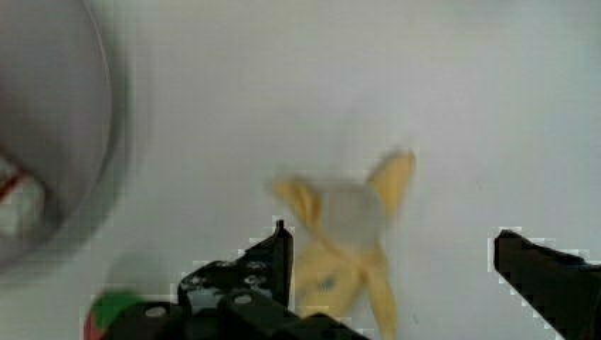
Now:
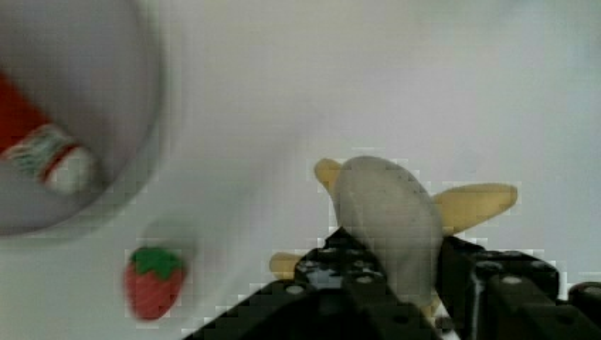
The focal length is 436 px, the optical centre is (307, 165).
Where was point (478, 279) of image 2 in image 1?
on the gripper
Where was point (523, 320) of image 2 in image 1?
on the gripper
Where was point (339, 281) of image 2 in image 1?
on the gripper
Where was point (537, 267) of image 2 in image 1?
on the gripper
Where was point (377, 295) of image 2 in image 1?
on the gripper
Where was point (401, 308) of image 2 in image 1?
on the gripper
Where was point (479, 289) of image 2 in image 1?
on the gripper
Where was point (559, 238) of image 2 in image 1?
out of view
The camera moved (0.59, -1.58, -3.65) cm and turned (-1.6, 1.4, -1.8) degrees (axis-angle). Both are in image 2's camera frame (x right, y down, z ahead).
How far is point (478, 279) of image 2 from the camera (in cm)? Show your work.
Same point in image 1: it moves with the camera, so can't triangulate
Estimated depth ≈ 12.3 cm
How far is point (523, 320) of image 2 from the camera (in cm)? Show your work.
Same point in image 1: it moves with the camera, so can't triangulate
Estimated depth ≈ 9.6 cm
